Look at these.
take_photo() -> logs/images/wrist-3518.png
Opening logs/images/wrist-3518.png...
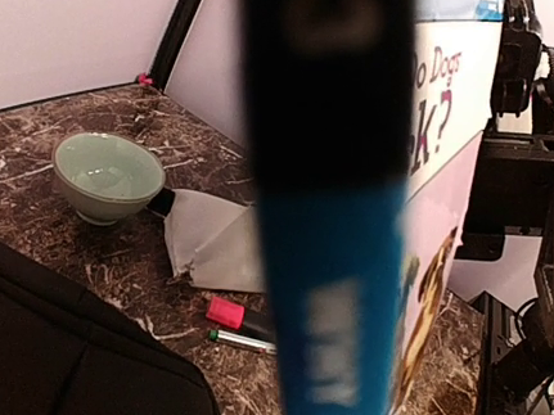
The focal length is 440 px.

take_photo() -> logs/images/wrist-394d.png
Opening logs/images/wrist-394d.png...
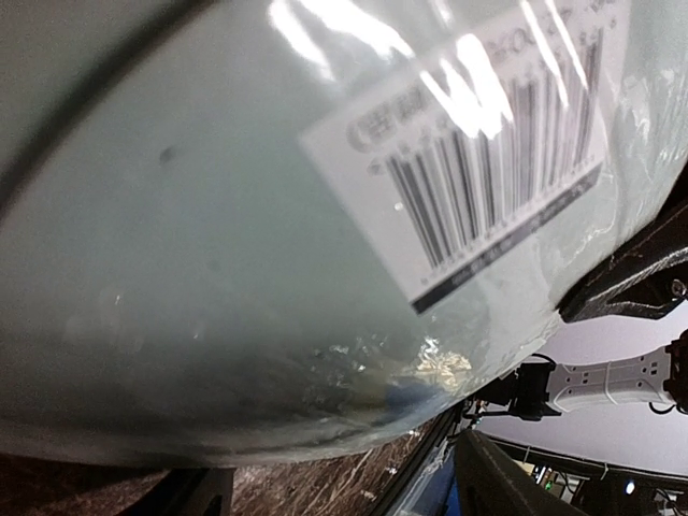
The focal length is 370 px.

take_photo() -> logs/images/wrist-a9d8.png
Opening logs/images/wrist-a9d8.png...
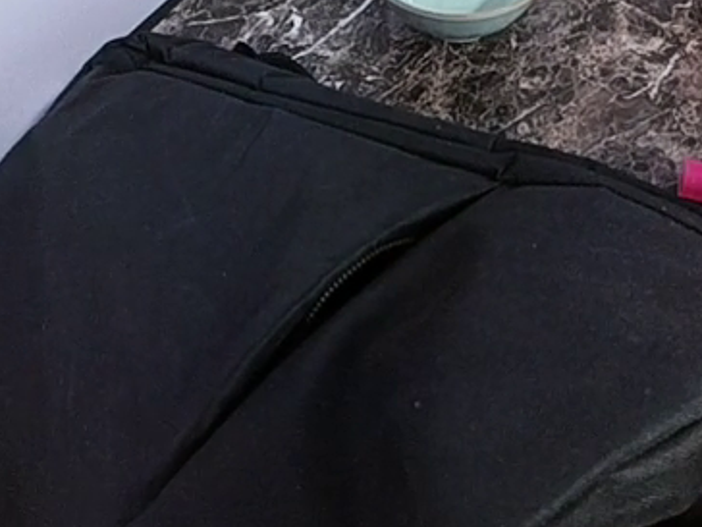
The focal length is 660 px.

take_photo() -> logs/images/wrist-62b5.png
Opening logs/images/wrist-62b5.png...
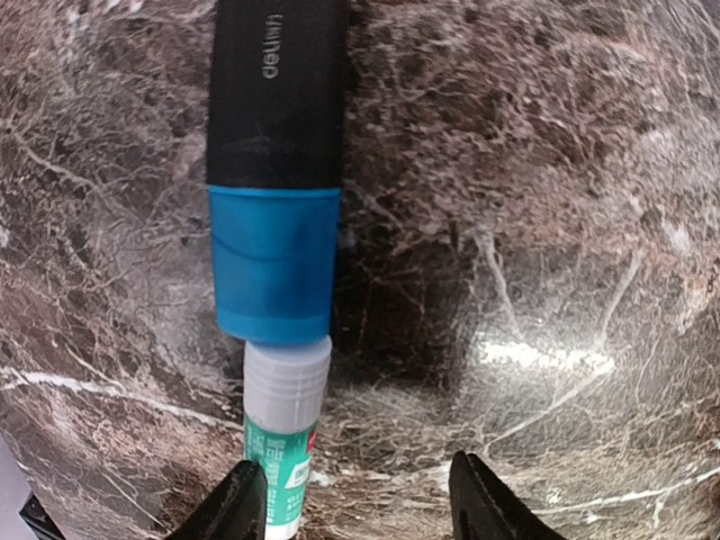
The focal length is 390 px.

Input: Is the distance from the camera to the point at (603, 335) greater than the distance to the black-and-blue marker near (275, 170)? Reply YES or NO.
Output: YES
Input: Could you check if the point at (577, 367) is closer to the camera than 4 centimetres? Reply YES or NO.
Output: NO
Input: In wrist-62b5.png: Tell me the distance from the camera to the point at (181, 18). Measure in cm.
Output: 7.0
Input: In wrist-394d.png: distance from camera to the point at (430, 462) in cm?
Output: 36.7
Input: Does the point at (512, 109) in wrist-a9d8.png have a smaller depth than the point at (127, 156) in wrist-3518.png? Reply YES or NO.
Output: YES
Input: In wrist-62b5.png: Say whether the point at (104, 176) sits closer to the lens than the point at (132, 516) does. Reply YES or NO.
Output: YES
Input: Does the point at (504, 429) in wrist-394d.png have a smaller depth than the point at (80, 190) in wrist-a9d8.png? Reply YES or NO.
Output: NO
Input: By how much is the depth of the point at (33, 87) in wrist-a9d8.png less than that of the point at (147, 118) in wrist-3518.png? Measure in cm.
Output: 20.3
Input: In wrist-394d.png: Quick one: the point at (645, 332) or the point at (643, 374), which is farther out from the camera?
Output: point at (645, 332)
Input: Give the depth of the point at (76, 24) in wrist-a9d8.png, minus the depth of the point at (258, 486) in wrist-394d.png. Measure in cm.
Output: 34.7
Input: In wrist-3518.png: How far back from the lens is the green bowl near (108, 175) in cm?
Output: 45.9
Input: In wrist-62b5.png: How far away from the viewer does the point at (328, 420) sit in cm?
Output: 10.8
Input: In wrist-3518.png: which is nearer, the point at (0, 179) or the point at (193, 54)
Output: point at (0, 179)
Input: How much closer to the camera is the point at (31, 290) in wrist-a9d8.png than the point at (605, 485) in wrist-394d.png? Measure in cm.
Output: 29.4
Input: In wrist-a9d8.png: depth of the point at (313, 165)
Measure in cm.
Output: 27.7
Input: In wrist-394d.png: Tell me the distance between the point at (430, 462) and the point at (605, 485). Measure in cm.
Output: 64.3
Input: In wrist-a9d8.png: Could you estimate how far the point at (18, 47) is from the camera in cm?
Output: 42.4
